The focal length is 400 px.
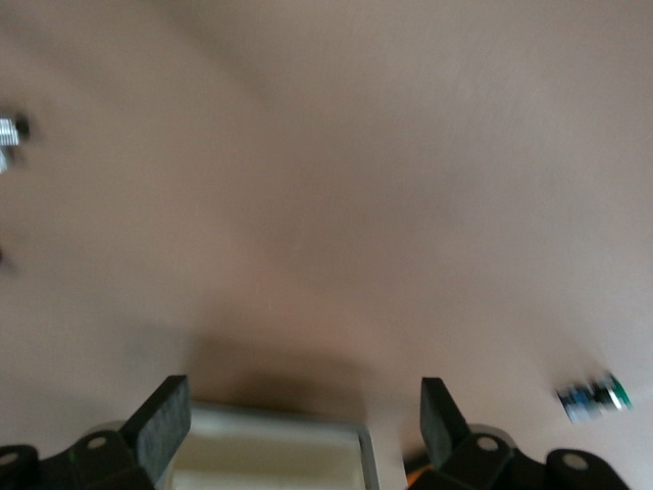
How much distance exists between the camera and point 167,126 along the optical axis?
0.916 ft

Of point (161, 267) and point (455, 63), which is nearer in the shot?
point (455, 63)

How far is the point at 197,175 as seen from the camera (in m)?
0.306

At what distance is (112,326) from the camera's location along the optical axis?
416mm

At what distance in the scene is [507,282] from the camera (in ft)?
1.310

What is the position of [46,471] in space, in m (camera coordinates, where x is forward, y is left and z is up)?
(0.100, 0.072, -0.057)

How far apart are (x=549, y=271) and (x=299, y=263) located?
0.249 meters

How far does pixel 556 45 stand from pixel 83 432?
704 millimetres

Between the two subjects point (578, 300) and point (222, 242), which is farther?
point (578, 300)

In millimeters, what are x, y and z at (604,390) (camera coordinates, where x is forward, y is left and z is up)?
(525, -368, -189)

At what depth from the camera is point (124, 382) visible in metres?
0.483

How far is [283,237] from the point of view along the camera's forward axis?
0.349 m

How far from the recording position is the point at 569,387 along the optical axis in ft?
1.773

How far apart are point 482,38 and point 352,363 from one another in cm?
36.5

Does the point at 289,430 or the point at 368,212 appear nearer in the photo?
the point at 368,212

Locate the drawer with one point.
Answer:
(275,449)

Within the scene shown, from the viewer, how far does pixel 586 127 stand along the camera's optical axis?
29.5cm

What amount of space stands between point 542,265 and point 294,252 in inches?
9.59
